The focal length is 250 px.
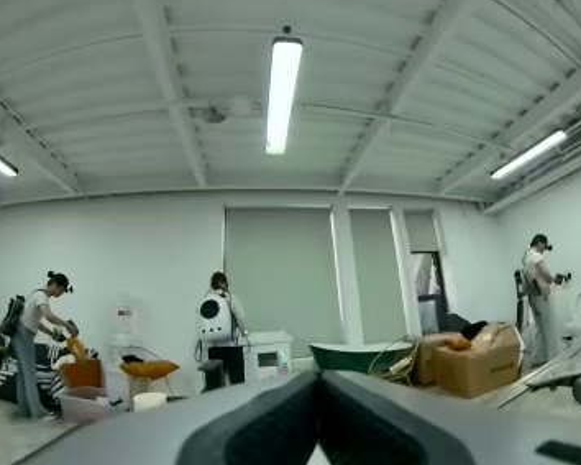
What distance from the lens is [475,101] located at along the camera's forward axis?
6.396 feet

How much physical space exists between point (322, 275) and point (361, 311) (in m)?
0.730

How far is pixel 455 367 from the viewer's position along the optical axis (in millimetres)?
1943

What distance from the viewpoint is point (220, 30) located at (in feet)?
4.755

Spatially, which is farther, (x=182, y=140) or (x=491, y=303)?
(x=491, y=303)

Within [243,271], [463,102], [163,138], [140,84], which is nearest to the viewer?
[140,84]

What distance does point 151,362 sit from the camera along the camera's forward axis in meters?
2.206

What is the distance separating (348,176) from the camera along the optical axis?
3.093 m

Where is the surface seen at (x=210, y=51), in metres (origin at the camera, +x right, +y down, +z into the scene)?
(-0.604, -1.336, 1.608)

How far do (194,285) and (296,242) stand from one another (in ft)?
4.713

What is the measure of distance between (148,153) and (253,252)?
177.2cm

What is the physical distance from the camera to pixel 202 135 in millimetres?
2509

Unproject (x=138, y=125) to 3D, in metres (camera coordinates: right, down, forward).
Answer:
(-1.538, -1.089, 2.252)

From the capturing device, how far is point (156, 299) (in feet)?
9.225

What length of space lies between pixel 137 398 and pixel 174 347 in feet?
8.452

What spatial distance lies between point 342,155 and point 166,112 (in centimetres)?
198.9

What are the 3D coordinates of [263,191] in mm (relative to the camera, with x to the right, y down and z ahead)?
(-381, -577, 3466)

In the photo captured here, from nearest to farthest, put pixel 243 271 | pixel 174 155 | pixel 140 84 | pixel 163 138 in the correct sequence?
pixel 140 84 < pixel 163 138 < pixel 174 155 < pixel 243 271

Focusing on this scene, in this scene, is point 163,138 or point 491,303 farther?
point 491,303

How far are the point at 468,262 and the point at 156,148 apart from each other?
4.731 m

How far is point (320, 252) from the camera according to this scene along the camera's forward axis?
339.1 cm

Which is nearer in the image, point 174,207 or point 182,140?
point 182,140

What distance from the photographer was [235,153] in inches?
112.87
